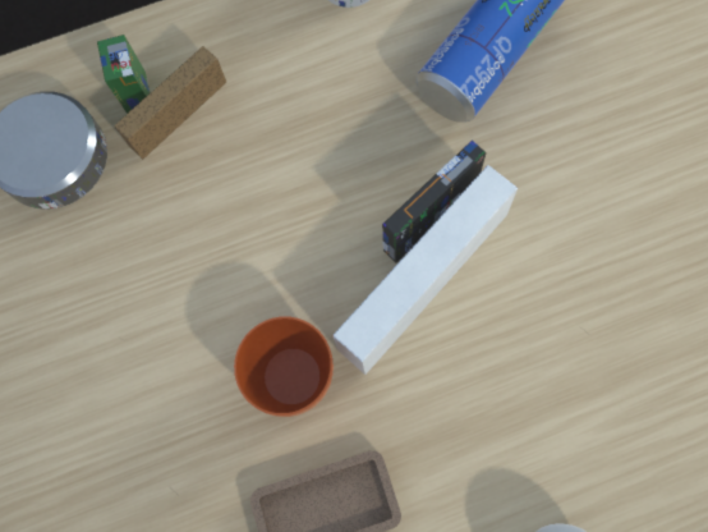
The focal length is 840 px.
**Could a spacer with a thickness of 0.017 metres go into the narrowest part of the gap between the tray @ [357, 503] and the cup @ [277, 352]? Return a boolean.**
True

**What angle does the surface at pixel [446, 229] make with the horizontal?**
About 0 deg.

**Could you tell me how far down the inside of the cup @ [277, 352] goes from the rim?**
About 0.051 metres.

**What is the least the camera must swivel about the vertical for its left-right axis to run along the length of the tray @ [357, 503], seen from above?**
About 18 deg.

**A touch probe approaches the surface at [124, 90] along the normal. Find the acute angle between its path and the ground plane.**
About 0 deg.

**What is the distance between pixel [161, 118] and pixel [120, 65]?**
About 0.047 metres.

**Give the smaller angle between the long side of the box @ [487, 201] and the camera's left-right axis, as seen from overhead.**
About 48 deg.

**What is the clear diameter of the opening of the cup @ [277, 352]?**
About 0.061 metres.

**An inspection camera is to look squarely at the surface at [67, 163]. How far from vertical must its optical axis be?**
About 0 deg.

